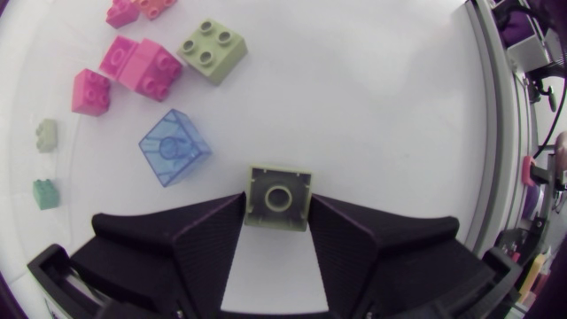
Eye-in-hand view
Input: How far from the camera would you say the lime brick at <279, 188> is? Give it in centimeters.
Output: 9.4
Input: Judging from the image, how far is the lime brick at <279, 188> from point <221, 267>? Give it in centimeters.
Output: 4.5
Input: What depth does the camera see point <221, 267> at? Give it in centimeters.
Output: 6.9
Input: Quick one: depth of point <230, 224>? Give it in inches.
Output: 3.1
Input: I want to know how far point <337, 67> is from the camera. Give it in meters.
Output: 0.120
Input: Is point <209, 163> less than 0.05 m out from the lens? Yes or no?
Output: no
